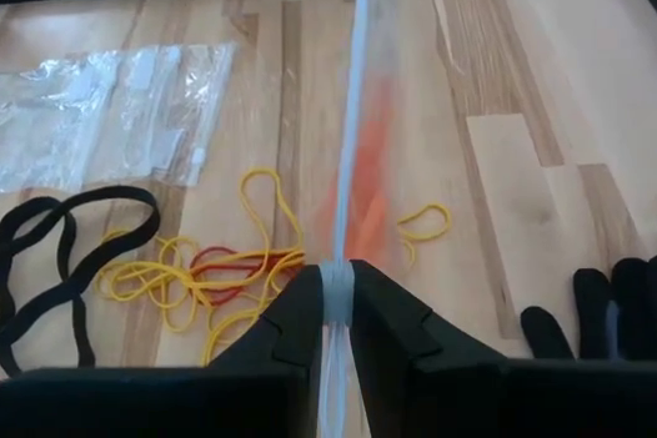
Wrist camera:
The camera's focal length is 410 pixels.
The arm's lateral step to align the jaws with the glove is 7 in right.
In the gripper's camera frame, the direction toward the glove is down.
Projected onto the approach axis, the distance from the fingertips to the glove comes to 4 in.
